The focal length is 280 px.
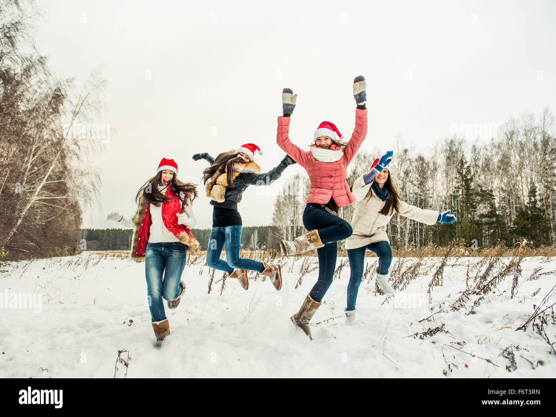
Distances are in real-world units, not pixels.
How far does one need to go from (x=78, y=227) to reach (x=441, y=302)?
2198 cm

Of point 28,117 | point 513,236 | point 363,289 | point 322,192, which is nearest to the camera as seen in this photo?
point 322,192

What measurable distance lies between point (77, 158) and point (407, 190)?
19509mm

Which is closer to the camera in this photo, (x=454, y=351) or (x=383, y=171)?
(x=454, y=351)

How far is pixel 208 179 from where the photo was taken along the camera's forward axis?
412 cm

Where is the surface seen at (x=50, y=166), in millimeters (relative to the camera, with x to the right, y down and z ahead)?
(-9448, -1734, 11727)

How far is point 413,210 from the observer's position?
3.89 meters

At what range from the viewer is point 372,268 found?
7224 mm

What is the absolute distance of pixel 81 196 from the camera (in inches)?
513

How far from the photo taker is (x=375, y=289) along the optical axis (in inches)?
206

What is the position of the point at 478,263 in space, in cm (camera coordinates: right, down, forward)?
(452, 123, 632)

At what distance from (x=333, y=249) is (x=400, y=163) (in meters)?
19.5

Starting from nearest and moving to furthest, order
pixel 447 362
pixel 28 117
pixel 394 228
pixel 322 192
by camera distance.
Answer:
pixel 447 362, pixel 322 192, pixel 28 117, pixel 394 228

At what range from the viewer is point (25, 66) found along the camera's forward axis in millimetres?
10013

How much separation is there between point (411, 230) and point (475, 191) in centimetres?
557

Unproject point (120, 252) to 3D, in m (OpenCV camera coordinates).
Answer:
(-8.76, 2.44, 15.67)

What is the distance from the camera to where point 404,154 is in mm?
20991

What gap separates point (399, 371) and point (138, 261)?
3.10m

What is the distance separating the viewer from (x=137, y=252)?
341 cm

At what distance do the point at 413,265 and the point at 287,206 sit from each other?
2036 cm

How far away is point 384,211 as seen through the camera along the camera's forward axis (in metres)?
3.72

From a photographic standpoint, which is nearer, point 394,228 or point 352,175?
point 352,175

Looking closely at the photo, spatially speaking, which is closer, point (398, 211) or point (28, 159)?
point (398, 211)
